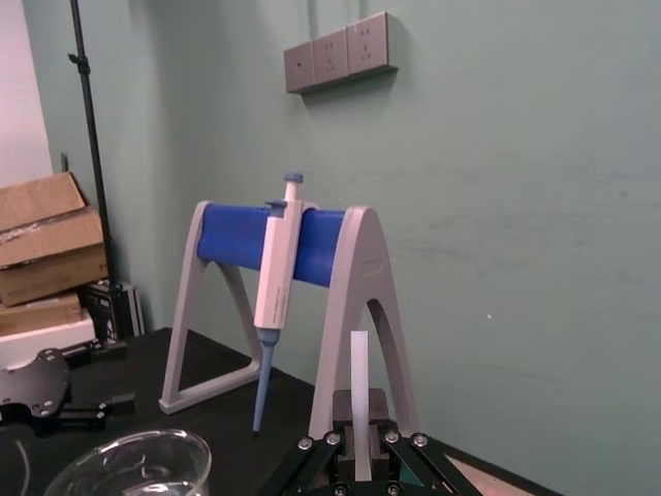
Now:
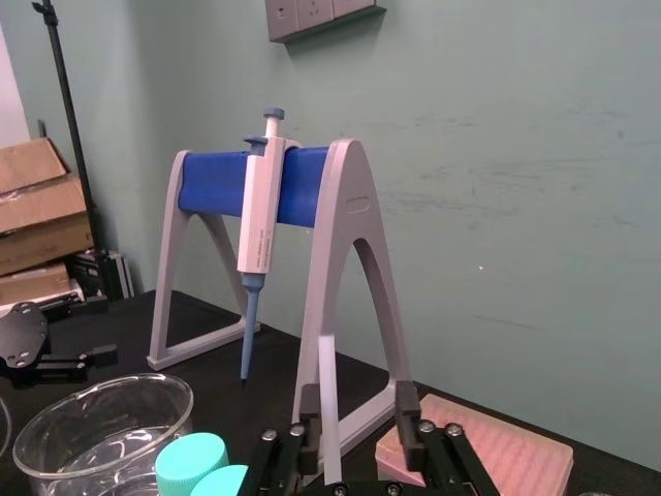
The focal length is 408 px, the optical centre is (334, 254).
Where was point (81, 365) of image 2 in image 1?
[100, 414]
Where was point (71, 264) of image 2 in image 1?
[84, 293]
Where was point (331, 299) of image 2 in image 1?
[344, 357]
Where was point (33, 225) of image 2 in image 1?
[50, 256]
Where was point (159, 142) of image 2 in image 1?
[176, 179]
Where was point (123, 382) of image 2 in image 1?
[144, 437]
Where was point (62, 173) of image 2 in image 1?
[81, 205]
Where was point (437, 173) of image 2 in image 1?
[446, 222]
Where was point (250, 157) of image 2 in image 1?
[270, 218]
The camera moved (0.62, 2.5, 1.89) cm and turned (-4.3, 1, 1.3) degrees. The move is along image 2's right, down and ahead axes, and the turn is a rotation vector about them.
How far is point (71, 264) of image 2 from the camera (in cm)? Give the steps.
Match in image 1: (84, 293)
Lens distortion: small
Without the rotation = (84, 293) rotated by (4.3, -1, -1.3) degrees = (76, 268)
Parallax in x = 76 - 71 = 5 px, too small to triangulate
Estimated depth ≈ 167.3 cm
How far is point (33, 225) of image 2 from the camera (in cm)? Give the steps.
Match in image 1: (50, 256)
Lens distortion: small
Without the rotation = (50, 256) rotated by (4.3, -1, -1.3) degrees = (39, 232)
Parallax in y = 232 - 225 = 7 px, too small to triangulate
Estimated depth ≈ 150.6 cm
